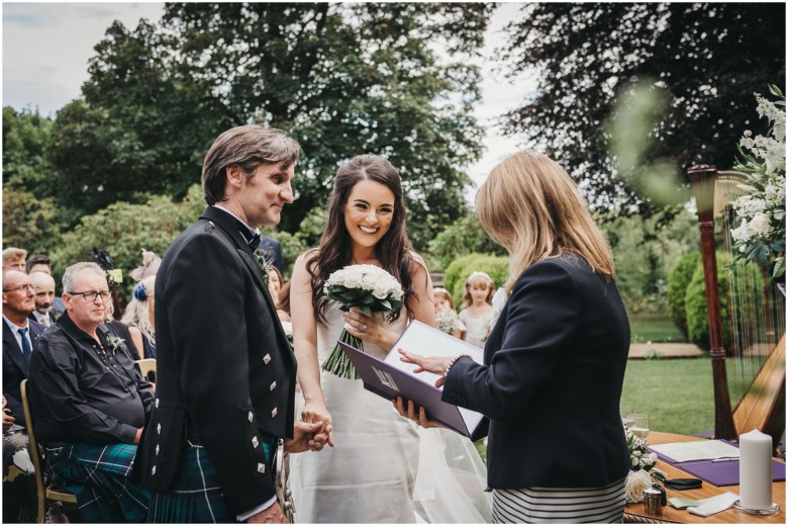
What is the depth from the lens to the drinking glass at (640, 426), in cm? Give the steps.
Opposite edges: (644, 414), (644, 443)
Physical size across the line of sight: about 12.9 cm
Size in the image = 443 - 414 = 29 px
Focal length: about 680 px
Depth = focal length * physical size / size in the image = 680 * 12.9 / 29 = 302.5 cm
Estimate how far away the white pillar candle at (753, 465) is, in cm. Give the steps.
Opposite edges: (755, 429), (755, 510)
Physical size across the line of sight: about 31.2 cm
Size in the image = 510 - 429 = 81 px
Depth = focal length * physical size / size in the image = 680 * 31.2 / 81 = 261.9 cm
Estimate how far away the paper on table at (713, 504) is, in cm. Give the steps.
Opposite edges: (689, 512), (739, 497)
Physical size across the line of sight: about 20.5 cm
Size in the image = sqrt((739 - 689)^2 + (512 - 497)^2) = 52 px
Depth = focal length * physical size / size in the image = 680 * 20.5 / 52 = 268.1 cm
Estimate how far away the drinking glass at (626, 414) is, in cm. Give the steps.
Opposite edges: (624, 404), (626, 428)
Physical size across the line of sight: about 11.2 cm
Size in the image = sqrt((626 - 624)^2 + (428 - 404)^2) = 24 px
Depth = focal length * physical size / size in the image = 680 * 11.2 / 24 = 317.3 cm
